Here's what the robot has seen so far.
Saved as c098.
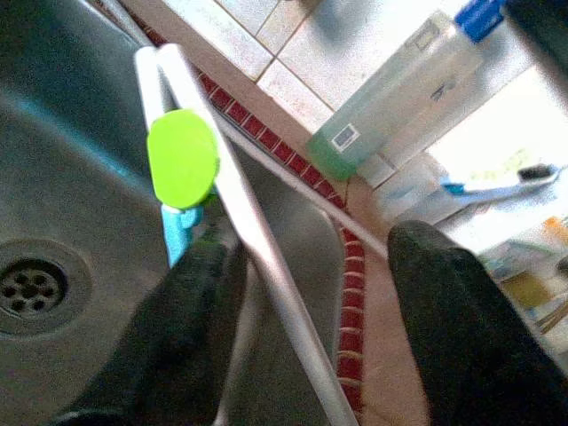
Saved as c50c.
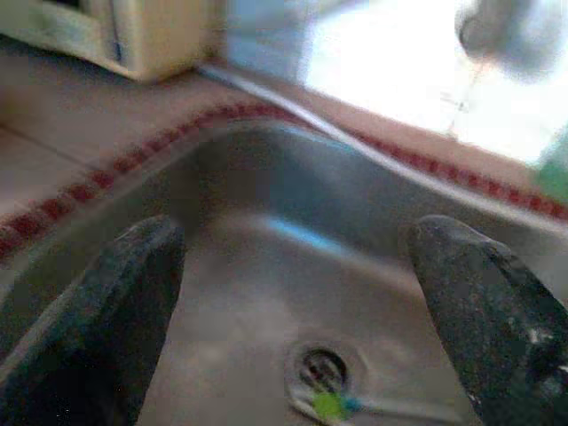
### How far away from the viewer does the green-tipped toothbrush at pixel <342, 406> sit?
311 mm

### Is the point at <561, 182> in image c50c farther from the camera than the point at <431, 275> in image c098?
yes

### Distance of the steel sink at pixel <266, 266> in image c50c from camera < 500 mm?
yes

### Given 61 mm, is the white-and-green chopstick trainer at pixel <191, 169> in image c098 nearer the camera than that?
no

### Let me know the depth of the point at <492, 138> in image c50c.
371 mm

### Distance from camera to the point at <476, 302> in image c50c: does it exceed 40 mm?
yes

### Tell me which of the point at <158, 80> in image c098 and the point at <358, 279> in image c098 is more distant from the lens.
the point at <358, 279> in image c098

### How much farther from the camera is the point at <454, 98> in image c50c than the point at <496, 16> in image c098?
88 mm

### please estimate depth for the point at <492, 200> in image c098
359 mm

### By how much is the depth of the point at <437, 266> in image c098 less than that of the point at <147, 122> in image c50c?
238 mm

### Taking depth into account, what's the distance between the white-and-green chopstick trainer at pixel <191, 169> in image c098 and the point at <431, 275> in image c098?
63 mm

